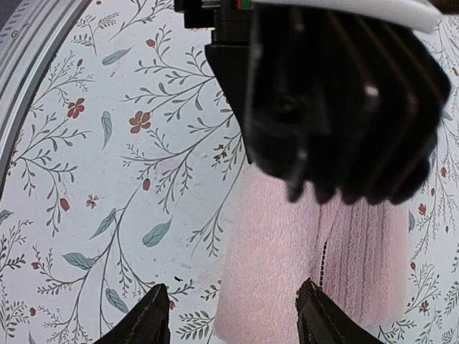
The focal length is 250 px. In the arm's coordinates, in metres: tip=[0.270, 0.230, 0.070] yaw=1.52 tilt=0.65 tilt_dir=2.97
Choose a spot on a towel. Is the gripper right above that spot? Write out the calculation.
Towel: at (287, 251)
Going straight down, the gripper lands at: (228, 279)
Gap right in the picture ≈ 0.030 m
Gap up in the picture ≈ 0.016 m
Picture right, in the arm's axes = (cos(yaw), sin(yaw)) = (cos(1.52), sin(1.52)) = (0.051, 0.999)
Picture up, in the arm's axes = (-sin(yaw), cos(yaw)) = (-0.999, 0.051)
Move = gap right × picture right + gap up × picture up = 0.030 × (0.051, 0.999) + 0.016 × (-0.999, 0.051) = (-0.014, 0.031) m
Target = tip + move = (0.270, 0.230) + (-0.014, 0.031) = (0.256, 0.261) m
Distance to move = √((-0.014)² + 0.031²) = 0.034 m
Lined up (within 0.02 m)? 0.034 ≥ 0.02, so no
